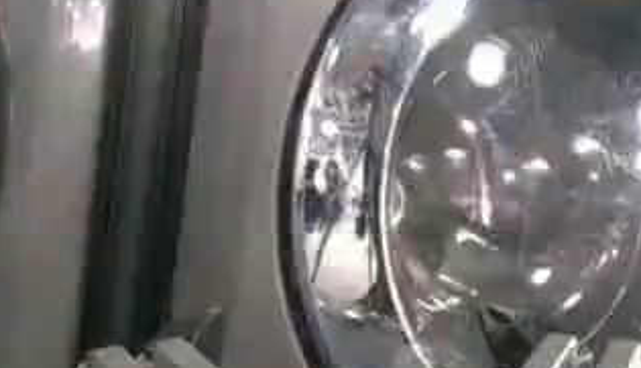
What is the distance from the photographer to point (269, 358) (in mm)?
510

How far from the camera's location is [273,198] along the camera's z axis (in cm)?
50.6

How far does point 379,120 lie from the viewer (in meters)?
0.529

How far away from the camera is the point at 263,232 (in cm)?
50.5

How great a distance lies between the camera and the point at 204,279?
508 millimetres

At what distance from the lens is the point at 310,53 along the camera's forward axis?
1.673 ft

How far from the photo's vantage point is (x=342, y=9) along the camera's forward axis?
0.517 meters
